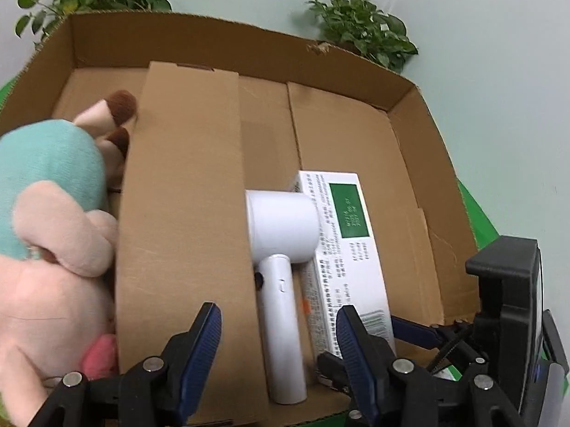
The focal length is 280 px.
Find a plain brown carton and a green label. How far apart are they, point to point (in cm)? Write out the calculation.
Plain brown carton: at (327, 102), depth ≈ 32.7 cm
Green label: at (348, 206), depth ≈ 23.0 cm
Gap across the image ≈ 14.3 cm
Depth gap = 32.7 - 23.0 = 9.7 cm
Straight-line distance = sqrt(gap across the image^2 + depth gap^2) = sqrt(14.3^2 + 9.7^2) = 17.3 cm
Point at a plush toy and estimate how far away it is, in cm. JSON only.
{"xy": [38, 299], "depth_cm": 8.5}
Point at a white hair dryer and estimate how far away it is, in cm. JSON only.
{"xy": [281, 221], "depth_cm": 18.7}
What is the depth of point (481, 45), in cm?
49.8
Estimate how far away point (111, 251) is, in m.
0.127
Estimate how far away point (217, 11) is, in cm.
76.8
